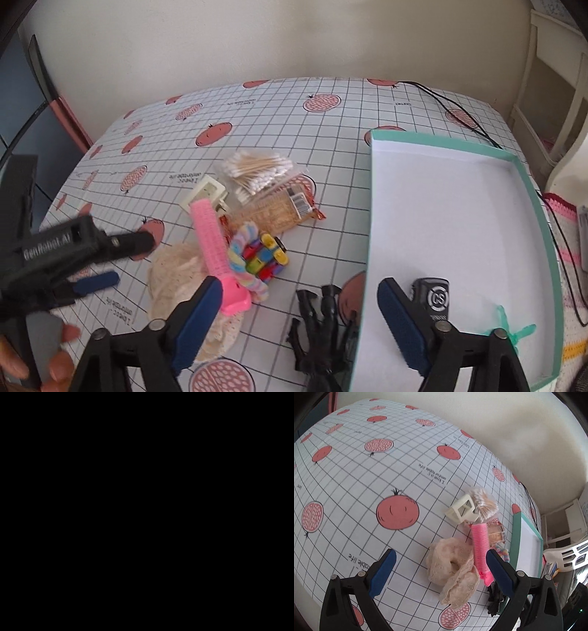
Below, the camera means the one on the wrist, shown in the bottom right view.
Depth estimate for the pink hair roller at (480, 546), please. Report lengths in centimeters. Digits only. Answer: 16.1
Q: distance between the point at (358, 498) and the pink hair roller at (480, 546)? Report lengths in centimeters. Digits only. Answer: 22.1
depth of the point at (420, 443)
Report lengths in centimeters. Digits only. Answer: 25.5
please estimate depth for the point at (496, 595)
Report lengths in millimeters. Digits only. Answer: 178
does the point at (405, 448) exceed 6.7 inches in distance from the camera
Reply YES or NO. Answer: YES
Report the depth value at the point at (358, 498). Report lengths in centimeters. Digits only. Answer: 15.9
